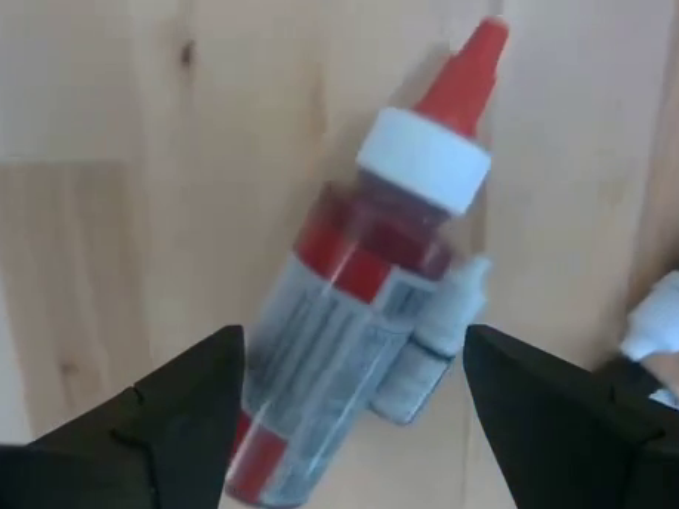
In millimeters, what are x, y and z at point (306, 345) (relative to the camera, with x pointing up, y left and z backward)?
(-20, 7, -106)

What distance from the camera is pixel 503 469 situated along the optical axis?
9.1cm

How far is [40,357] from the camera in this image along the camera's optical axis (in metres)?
0.132

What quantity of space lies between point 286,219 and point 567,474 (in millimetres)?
85

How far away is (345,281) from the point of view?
0.104m

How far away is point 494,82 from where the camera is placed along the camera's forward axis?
12.1 cm

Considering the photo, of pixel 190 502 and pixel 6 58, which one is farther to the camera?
pixel 6 58

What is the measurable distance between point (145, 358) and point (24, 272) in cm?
4.0

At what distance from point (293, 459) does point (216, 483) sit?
0.029 m

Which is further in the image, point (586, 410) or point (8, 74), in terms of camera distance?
point (8, 74)

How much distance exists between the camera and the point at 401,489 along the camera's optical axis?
0.154m

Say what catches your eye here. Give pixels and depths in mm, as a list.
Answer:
- red food coloring bottle [345,308]: 105 mm
- tiny dropper [434,346]: 125 mm

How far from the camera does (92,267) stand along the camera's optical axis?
127 mm

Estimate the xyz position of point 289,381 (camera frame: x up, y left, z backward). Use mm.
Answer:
(-28, 11, -107)

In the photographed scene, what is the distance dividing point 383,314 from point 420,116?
0.044 meters

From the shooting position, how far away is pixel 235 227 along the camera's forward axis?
5.04 inches

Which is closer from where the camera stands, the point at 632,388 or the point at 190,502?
the point at 190,502

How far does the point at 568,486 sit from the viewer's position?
0.237 feet
